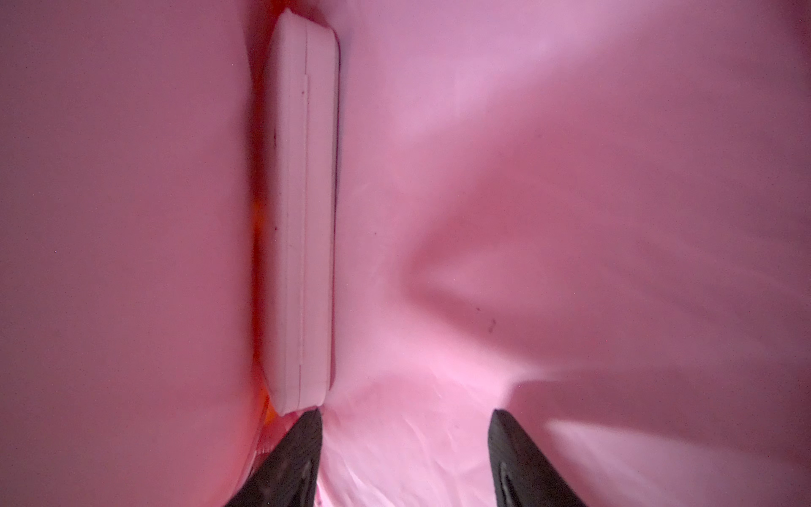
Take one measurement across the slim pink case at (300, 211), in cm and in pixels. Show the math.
Physical span ≈ 3.2 cm
Edges: (269, 211), (334, 213)
Apparent span = sqrt((334 - 269)^2 + (213 - 211)^2) = 65 px
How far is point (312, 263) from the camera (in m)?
0.151
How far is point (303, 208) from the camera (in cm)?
14.3
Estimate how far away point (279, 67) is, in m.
0.127
